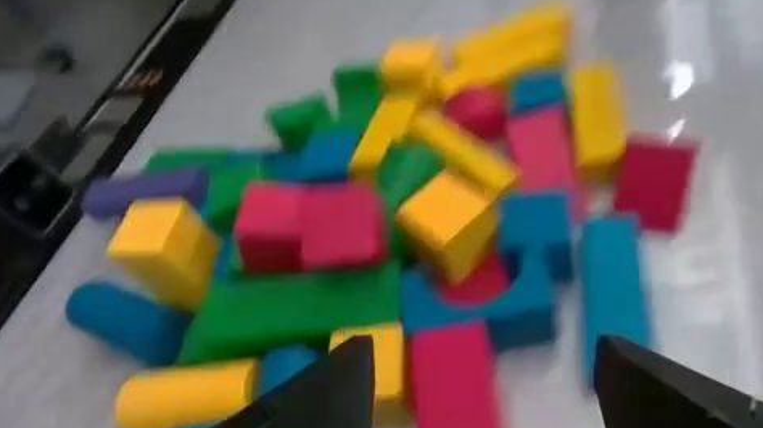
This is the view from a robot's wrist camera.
(1) A scanner reads this picture one horizontal line at a time, beginning with the top line. Which of the yellow cube at 163,245 or the blue block at 137,325 does it reach first?
Solution: The yellow cube.
(2) If the yellow cube at 163,245 swapped spots with whatever lies at the centre of the frame, would the yellow cube at 163,245 head left or right?
Solution: Right.
